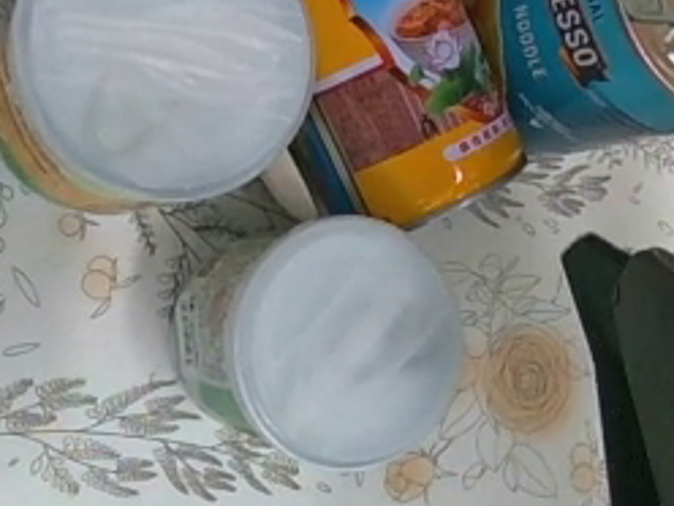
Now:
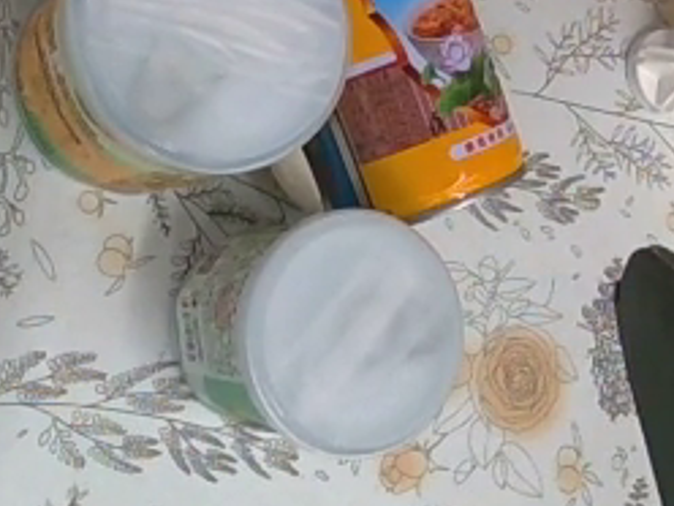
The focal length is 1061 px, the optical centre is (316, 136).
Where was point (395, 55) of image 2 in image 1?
[380, 58]
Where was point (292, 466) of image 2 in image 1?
[293, 480]
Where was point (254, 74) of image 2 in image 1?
[213, 97]
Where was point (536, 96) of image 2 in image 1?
hidden
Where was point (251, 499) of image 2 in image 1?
out of view
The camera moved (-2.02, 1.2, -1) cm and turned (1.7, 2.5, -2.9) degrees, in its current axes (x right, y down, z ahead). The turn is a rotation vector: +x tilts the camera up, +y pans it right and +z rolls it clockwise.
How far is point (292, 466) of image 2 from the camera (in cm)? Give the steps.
Same point in image 1: (293, 480)
Lens distortion: small
Corrected for the turn = (293, 480) rotated by (-1.7, -2.5, 2.9) degrees = (228, 513)
Shift in x = 228 - 292 = -64 px
Pixels from centre = 228 - 316 = -88 px
Depth = (focal length * move right - pixels from centre * move ahead) / shift = (1061 * (-2.02) - (-88) * (-1)) / (-64) = (-2143.22 - 88) / (-64) = -2231.22 / (-64) = 34.9 cm
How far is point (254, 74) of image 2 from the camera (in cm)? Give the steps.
Same point in image 1: (213, 97)
Lens distortion: small
Corrected for the turn = (213, 97) rotated by (-1.7, -2.5, 2.9) degrees = (167, 122)
Shift in x = 167 - 254 = -87 px
Pixels from centre = 167 - 316 = -149 px
Depth = (focal length * move right - pixels from centre * move ahead) / shift = (1061 * (-2.02) - (-149) * (-1)) / (-87) = (-2143.22 - 149) / (-87) = -2292.22 / (-87) = 26.3 cm
